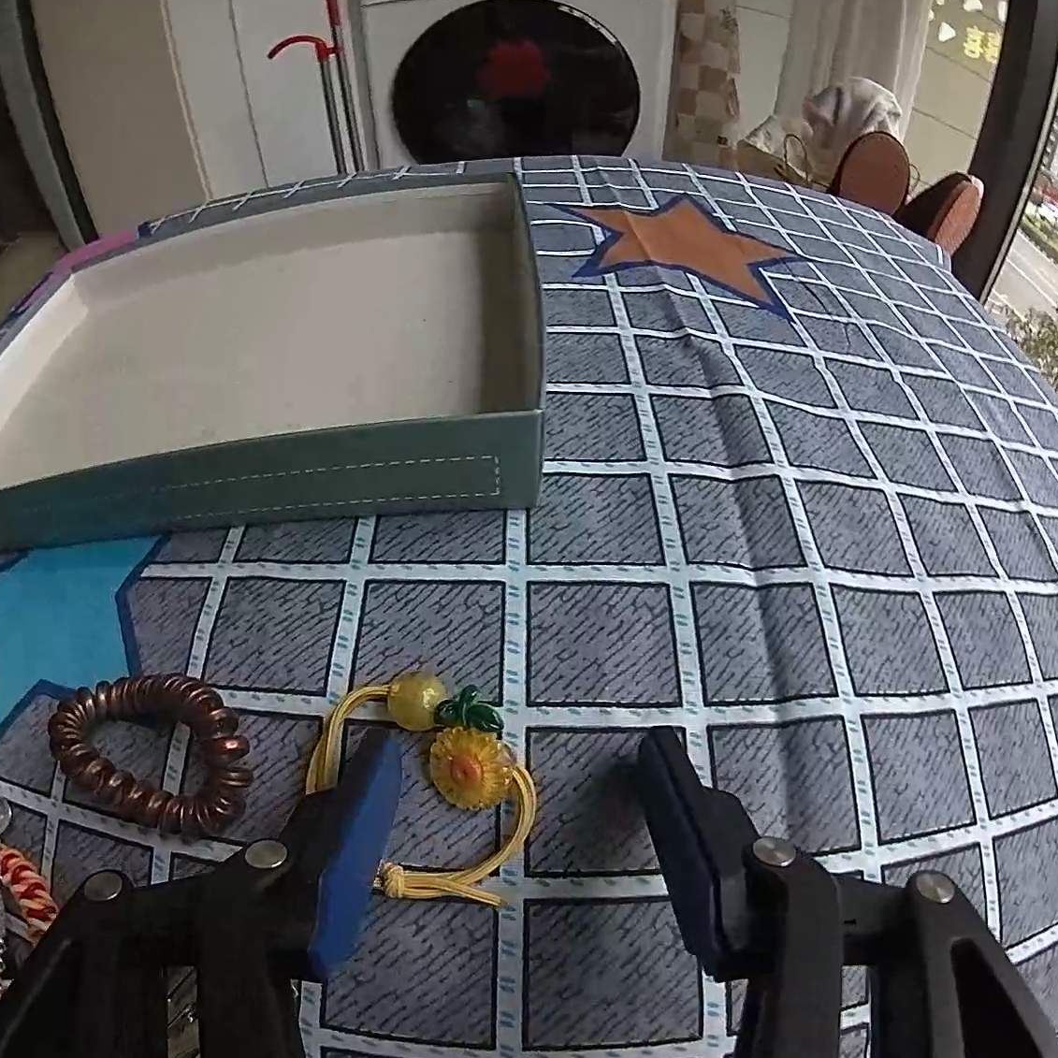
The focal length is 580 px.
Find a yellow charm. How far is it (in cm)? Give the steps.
Position in the image: (471, 763)
Edges: (428, 760), (510, 777)
Size in pixels = √((510 − 428)² + (777 − 760)²) = 84 px
Actual size ≈ 1.8 cm
Distance from the camera = focal length × actual size ÷ size in pixels = 580 × 1.8 ÷ 84 = 12.4 cm
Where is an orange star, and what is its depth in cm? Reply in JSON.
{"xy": [673, 236], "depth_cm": 27.5}
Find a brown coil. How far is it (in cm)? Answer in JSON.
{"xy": [169, 696], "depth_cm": 12.6}
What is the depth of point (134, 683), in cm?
12.9
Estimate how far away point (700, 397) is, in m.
0.19
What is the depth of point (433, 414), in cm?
18.7
